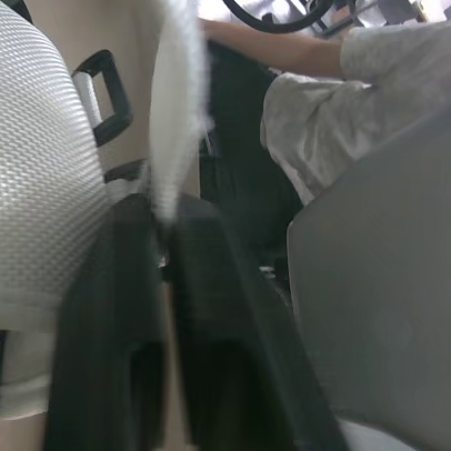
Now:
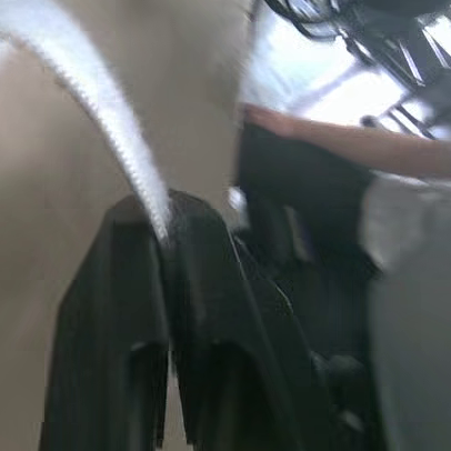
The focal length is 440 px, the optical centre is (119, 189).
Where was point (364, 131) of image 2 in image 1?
[269, 35]
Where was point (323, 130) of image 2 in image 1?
[233, 31]
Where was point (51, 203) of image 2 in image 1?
hidden
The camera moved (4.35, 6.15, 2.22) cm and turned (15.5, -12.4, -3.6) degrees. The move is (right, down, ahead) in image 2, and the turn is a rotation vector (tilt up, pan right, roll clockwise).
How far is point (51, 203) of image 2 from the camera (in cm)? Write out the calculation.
In image 1: hidden, so can't triangulate
Estimated depth ≈ 12.6 cm
